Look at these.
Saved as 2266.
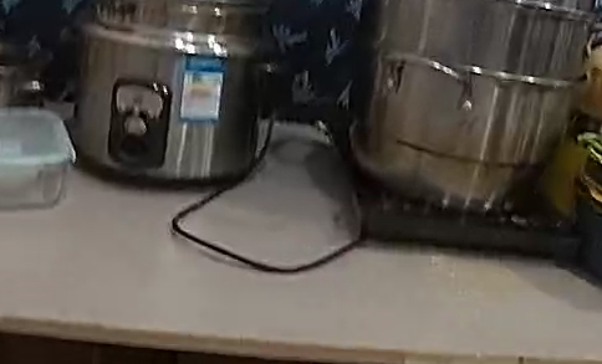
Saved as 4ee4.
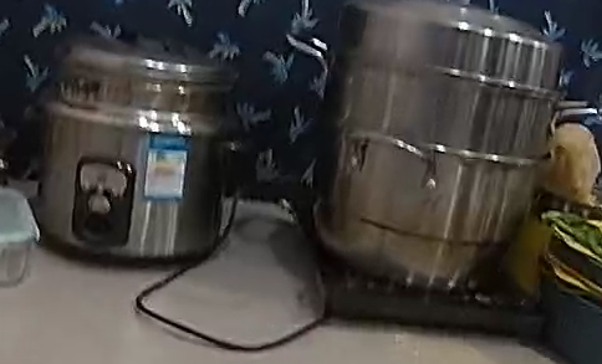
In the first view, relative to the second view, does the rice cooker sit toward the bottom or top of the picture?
top

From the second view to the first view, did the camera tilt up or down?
down

